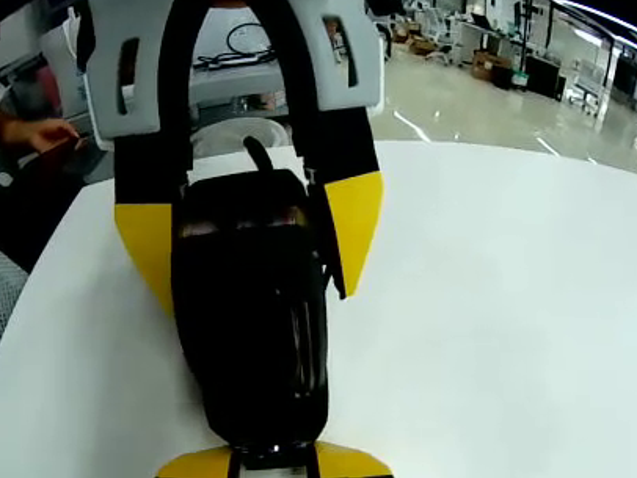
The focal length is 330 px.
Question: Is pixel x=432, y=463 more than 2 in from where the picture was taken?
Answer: Yes

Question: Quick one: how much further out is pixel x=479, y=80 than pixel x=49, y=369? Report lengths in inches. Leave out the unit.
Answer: 136.4

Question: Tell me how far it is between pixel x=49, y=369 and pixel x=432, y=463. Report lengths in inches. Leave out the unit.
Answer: 8.0

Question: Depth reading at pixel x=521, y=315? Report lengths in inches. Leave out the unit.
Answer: 6.4

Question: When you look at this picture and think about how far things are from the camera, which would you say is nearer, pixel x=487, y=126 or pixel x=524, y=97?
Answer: pixel x=487, y=126

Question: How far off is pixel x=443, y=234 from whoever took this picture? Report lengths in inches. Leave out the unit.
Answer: 8.3

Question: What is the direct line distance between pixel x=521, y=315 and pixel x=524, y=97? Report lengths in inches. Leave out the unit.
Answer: 176.0

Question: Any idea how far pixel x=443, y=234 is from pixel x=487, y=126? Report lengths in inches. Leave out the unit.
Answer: 110.5

